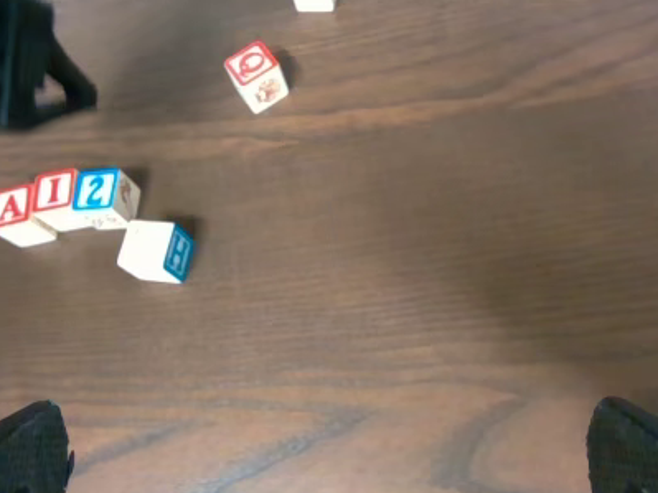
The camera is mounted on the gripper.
Prompt: How far away from the viewer does the round letter at <256, 76> sit in cm? Return JSON.
Response: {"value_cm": 35.6}

Prompt: How much farther from the viewer is point <183, 119> than point <423, 399> in cm? Return JSON.
Response: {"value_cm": 10.3}

Prompt: Is point <619, 35> or point <609, 332> the nearer one? Return JSON.
Response: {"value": "point <609, 332>"}

Prompt: distance camera point <429, 366>
Give it in cm. Return JSON.
Response: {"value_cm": 29.3}

